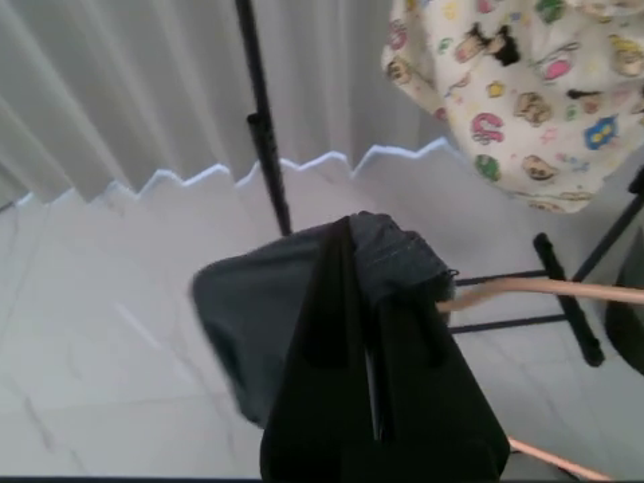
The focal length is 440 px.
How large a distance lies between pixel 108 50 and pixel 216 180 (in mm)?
542

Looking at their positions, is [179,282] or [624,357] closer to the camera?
[624,357]

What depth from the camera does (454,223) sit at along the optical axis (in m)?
1.408

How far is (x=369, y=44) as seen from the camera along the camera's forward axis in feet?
4.081

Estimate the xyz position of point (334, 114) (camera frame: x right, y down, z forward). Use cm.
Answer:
(4.3, -42.3, 145.5)

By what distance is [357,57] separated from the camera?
1.258m

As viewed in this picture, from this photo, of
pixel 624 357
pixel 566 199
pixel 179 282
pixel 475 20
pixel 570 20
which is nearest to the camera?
pixel 570 20

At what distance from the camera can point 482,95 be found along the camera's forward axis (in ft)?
2.164

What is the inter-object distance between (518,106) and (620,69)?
0.156 metres

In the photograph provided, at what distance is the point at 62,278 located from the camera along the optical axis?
4.542ft

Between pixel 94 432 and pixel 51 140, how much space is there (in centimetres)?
88.4

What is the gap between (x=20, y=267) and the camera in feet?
4.651

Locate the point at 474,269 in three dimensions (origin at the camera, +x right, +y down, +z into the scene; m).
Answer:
(0.459, 0.084, 1.307)

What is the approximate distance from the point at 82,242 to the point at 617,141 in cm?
150.4

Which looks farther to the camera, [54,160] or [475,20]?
[54,160]

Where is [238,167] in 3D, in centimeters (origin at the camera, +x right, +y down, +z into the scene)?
(-29.9, -26.5, 155.4)

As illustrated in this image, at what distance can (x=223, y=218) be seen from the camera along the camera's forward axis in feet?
4.862

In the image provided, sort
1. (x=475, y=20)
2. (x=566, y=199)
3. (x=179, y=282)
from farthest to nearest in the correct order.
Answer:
1. (x=179, y=282)
2. (x=566, y=199)
3. (x=475, y=20)

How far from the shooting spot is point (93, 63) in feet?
3.937

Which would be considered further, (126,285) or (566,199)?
(126,285)

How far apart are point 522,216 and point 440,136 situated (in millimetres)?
406

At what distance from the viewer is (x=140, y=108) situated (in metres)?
1.333

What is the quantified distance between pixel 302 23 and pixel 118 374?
3.600ft
